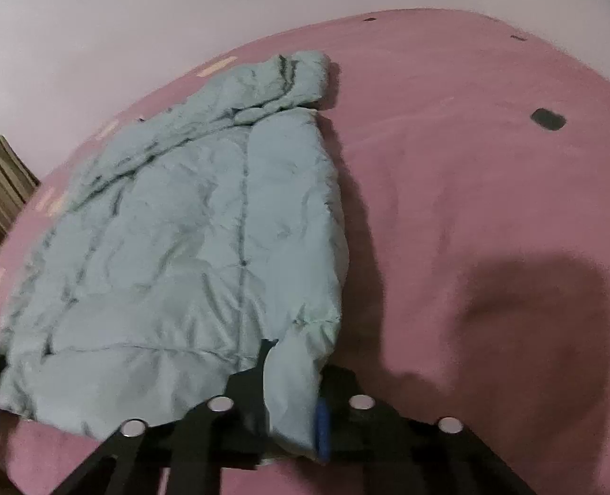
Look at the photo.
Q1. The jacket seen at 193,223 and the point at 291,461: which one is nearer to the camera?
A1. Pretty sure it's the point at 291,461.

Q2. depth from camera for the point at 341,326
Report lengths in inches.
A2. Roughly 5.2 inches from the viewpoint.

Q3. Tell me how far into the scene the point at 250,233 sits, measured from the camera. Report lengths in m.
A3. Maybe 0.156 metres.

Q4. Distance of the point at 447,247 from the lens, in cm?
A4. The point at 447,247 sits about 14.0 centimetres away.

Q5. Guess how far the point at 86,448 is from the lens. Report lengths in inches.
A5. About 4.6 inches.

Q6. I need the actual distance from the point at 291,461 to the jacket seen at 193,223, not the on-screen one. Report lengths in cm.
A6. approx 15.2 centimetres

